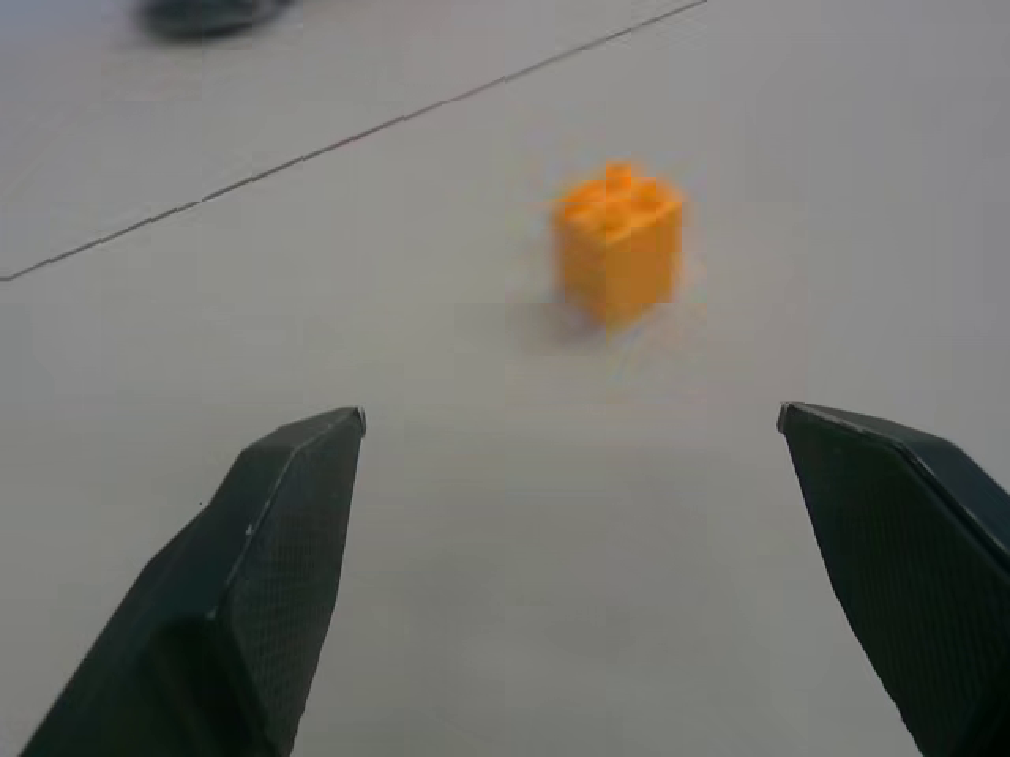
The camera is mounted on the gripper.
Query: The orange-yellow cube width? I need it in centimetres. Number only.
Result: 3.8
